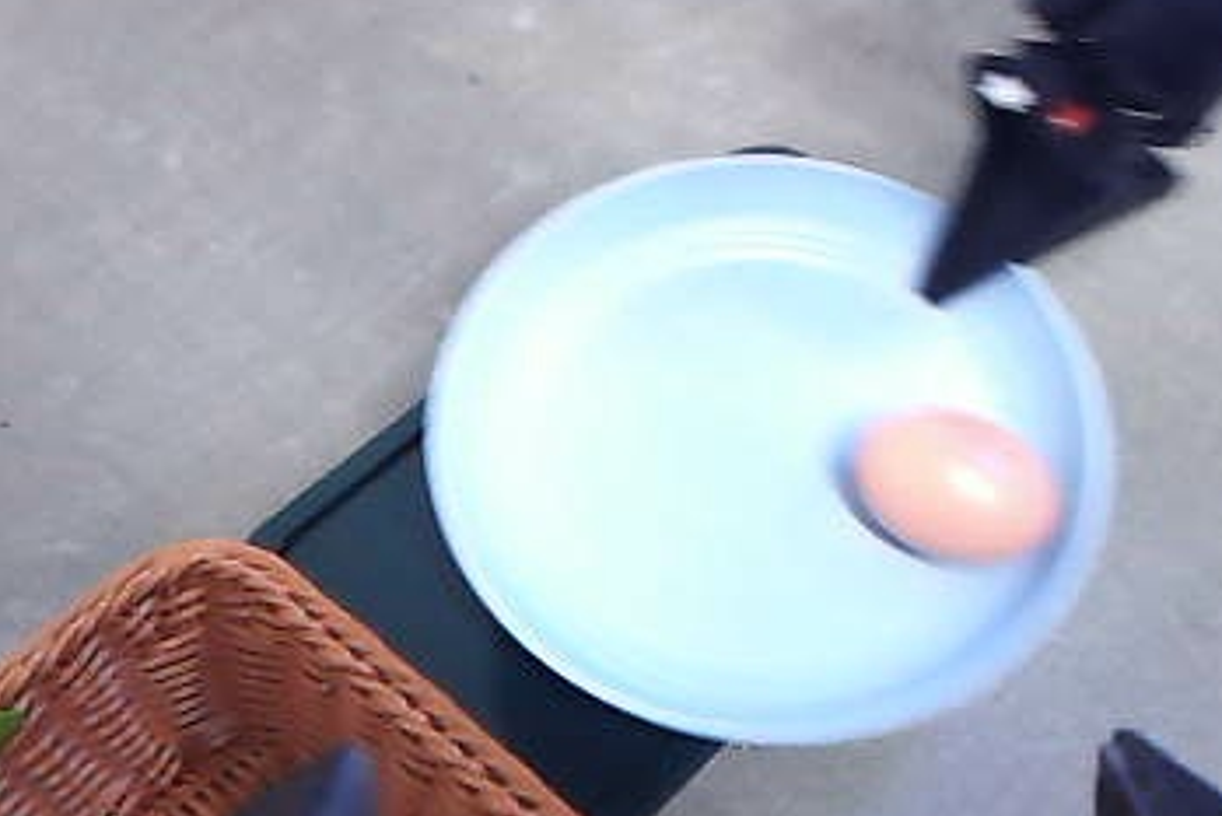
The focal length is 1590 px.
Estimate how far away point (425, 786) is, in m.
0.44
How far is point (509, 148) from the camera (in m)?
0.65
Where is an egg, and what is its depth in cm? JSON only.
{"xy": [950, 485], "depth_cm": 49.8}
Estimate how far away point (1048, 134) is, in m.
0.47
